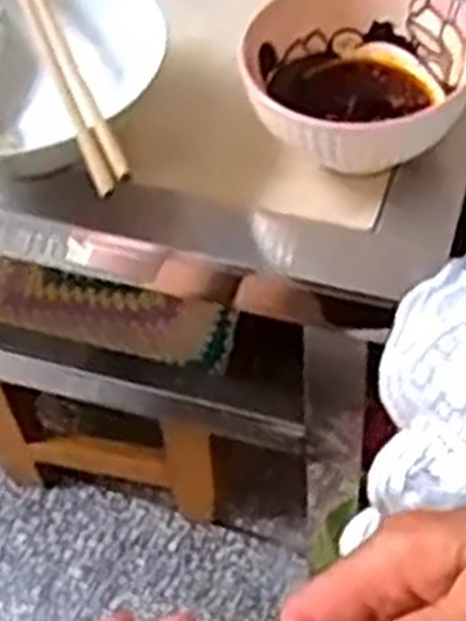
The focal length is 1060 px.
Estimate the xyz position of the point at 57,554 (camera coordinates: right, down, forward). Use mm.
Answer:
(-162, 225, 989)

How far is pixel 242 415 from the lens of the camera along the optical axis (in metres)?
0.72

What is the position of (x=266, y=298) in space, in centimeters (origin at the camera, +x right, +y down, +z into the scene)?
(1.7, -0.6, 53.3)

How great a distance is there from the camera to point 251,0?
649 millimetres

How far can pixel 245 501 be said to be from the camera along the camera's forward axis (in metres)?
1.00

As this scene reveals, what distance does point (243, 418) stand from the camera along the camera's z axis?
2.360 feet

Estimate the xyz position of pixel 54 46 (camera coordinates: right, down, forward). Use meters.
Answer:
(-0.088, -0.131, 0.521)

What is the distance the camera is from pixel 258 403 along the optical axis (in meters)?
0.72

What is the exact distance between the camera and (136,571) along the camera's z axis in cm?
97.4

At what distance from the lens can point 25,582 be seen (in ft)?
3.21

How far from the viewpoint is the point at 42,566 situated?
0.98m

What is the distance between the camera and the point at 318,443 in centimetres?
70.3

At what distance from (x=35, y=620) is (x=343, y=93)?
59.8 centimetres
